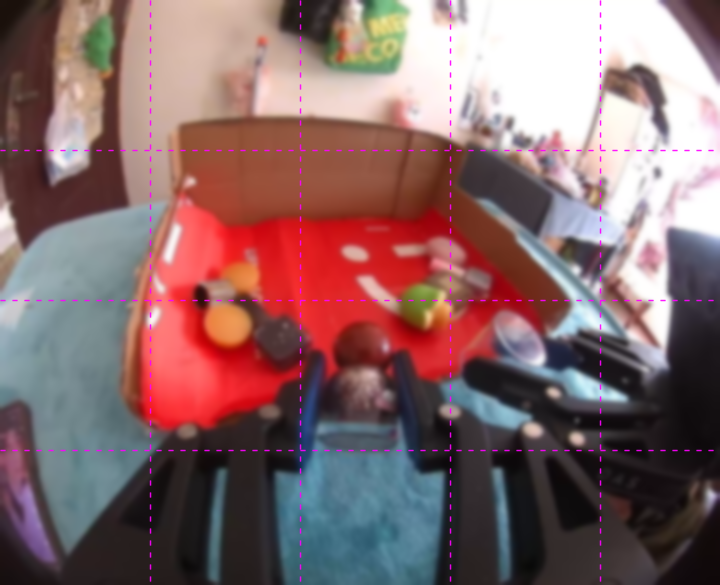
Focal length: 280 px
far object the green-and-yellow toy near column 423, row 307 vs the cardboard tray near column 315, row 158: The cardboard tray
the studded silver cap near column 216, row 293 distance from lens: 19.6 centimeters
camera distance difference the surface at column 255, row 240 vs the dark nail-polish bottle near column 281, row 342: 11.8 centimeters
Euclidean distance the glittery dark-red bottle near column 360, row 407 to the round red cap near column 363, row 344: 2.8 centimeters
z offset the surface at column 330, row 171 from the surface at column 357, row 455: 16.1 centimeters
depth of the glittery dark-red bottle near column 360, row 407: 9.0 centimeters
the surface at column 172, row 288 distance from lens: 19.1 centimeters
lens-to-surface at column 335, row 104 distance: 107.4 centimeters
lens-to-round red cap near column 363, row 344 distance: 11.1 centimeters
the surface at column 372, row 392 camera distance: 9.5 centimeters
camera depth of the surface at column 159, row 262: 18.3 centimeters
